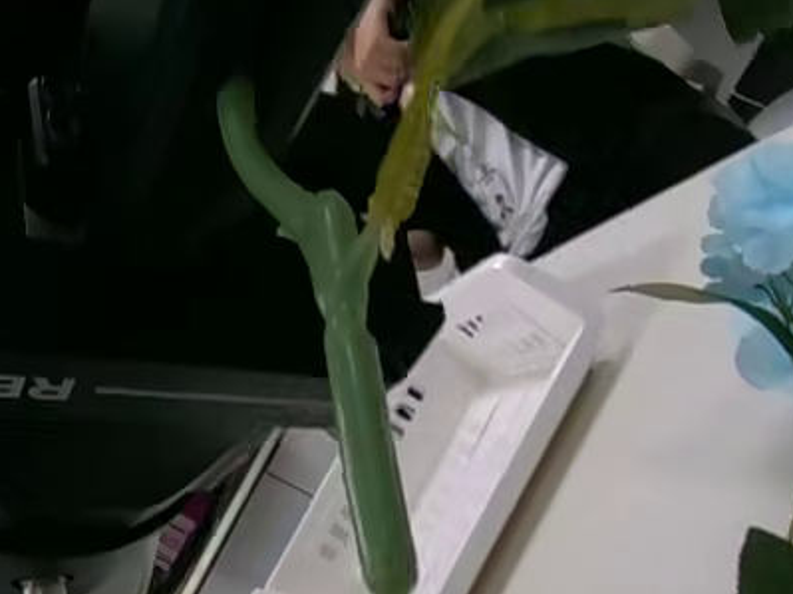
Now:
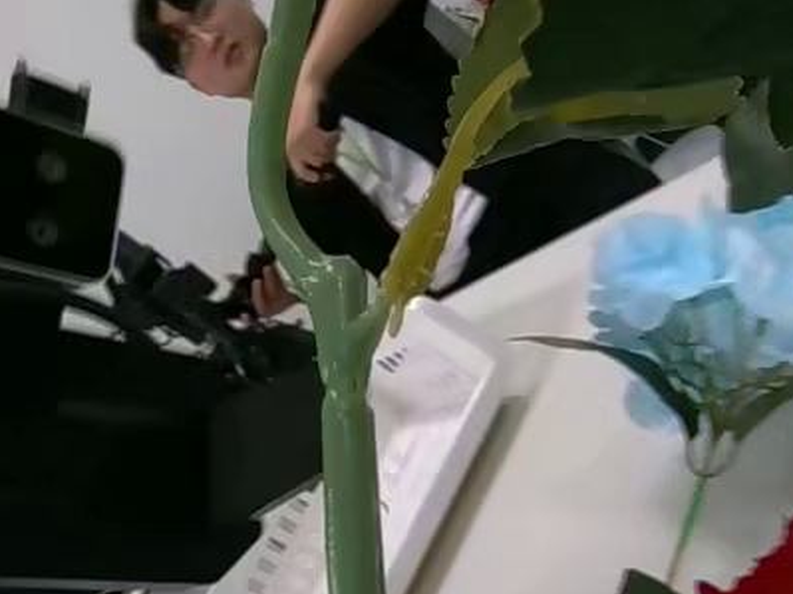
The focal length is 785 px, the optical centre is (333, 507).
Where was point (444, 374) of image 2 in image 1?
[528, 338]
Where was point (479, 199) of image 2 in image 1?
[559, 165]
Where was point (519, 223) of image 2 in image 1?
[603, 187]
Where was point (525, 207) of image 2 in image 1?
[610, 170]
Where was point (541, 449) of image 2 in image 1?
[634, 414]
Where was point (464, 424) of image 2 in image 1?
[550, 388]
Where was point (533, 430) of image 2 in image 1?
[625, 394]
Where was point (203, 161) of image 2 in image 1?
hidden
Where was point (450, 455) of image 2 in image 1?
[535, 421]
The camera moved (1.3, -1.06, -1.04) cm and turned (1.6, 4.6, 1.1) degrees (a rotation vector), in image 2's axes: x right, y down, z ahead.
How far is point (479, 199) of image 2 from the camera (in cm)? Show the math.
Match in image 1: (559, 165)
Lens distortion: small
With the camera's turn undone = (559, 165) rotated by (-1.6, -4.6, -1.1) degrees = (484, 193)
Shift in y = 193 − 199 = -6 px, too small to triangulate
Estimated depth ≈ 139.3 cm
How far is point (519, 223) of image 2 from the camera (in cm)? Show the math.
Match in image 1: (603, 187)
Lens distortion: small
With the camera's turn undone = (603, 187) rotated by (-1.6, -4.6, -1.1) degrees = (526, 215)
Shift in y = 215 − 223 = -8 px, too small to triangulate
Estimated depth ≈ 136.3 cm
